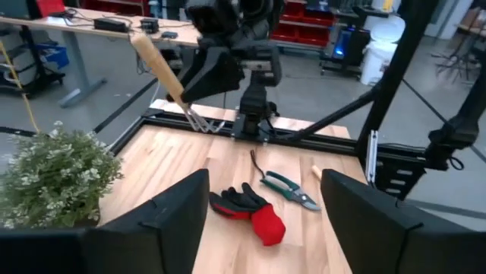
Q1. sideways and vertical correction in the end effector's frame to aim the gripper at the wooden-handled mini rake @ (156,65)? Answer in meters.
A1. 0.10 m to the left, then 0.04 m up

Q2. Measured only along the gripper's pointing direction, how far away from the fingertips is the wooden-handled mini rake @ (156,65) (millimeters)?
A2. around 167 mm

